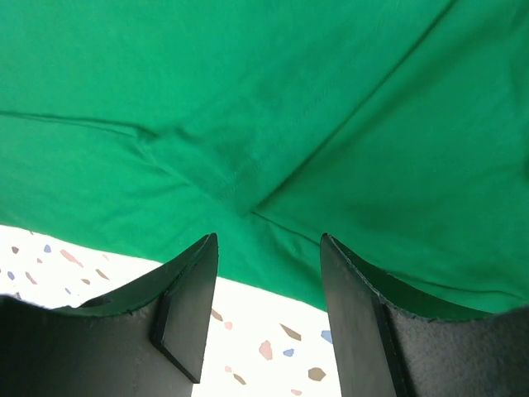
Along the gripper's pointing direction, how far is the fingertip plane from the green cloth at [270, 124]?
About 56 mm.
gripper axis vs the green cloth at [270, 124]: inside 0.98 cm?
No.
